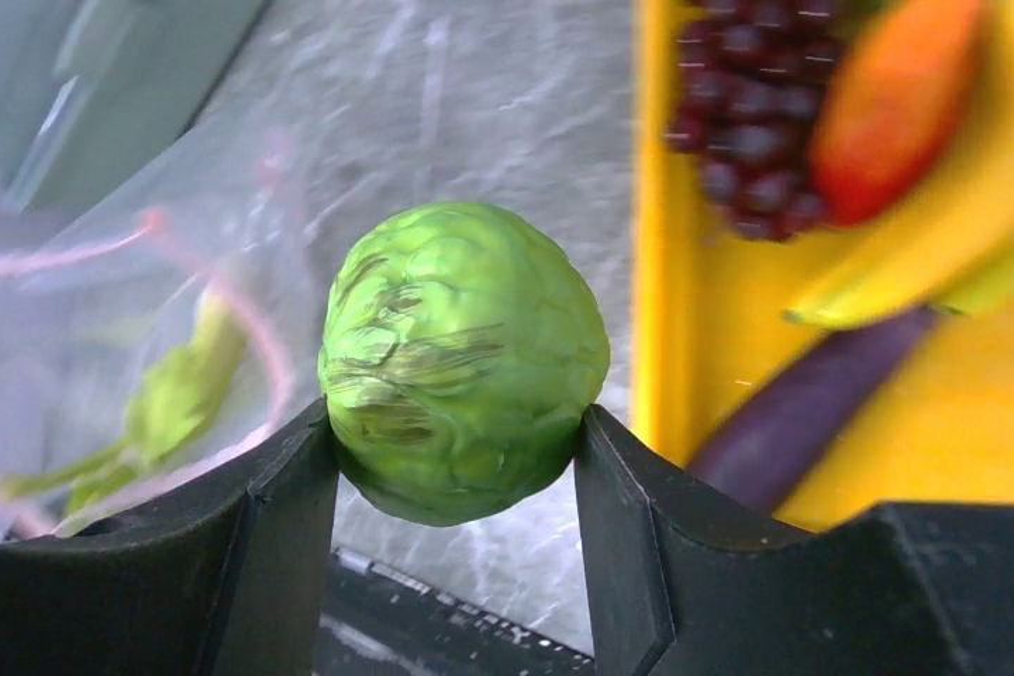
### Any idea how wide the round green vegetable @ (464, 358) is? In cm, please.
about 5.9 centimeters

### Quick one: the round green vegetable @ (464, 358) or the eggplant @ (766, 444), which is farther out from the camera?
the eggplant

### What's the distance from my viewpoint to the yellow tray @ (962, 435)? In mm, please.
about 300 millimeters

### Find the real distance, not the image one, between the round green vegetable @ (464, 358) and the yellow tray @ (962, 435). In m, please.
about 0.309 meters

